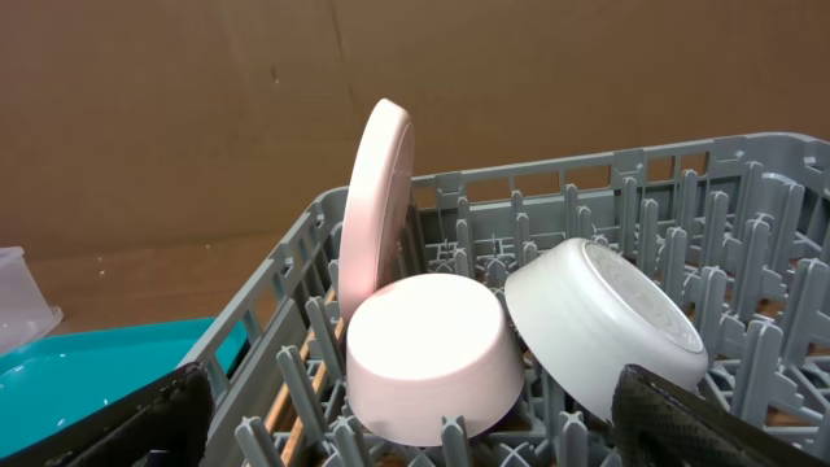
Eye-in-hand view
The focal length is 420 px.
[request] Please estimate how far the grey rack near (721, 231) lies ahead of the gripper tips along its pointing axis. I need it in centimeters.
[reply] It's 26.5 cm.
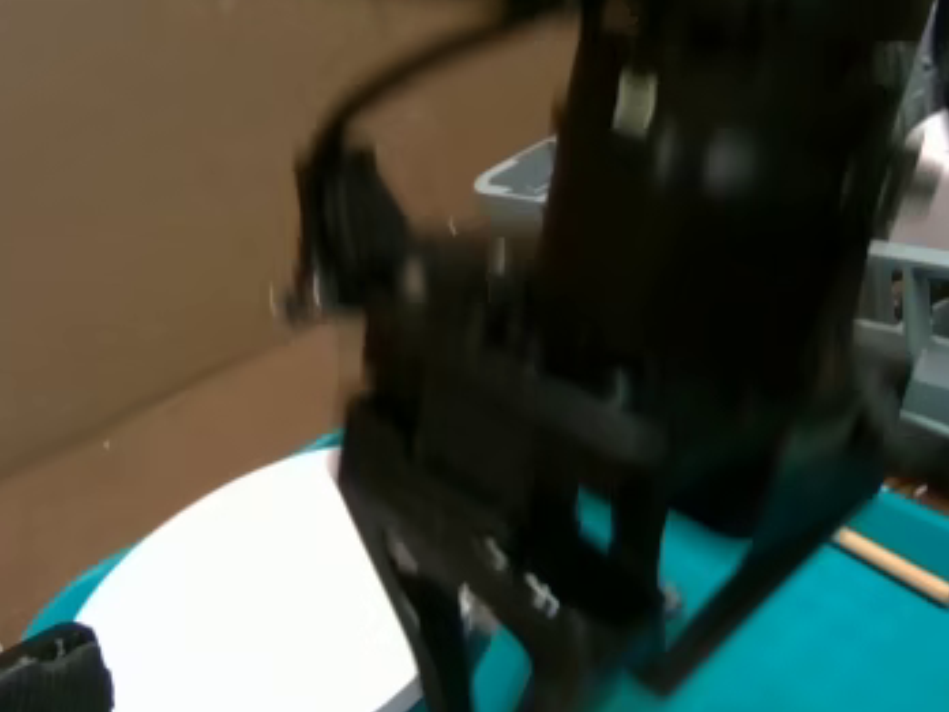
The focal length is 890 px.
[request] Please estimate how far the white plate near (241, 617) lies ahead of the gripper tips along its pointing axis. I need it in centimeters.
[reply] It's 21.3 cm.
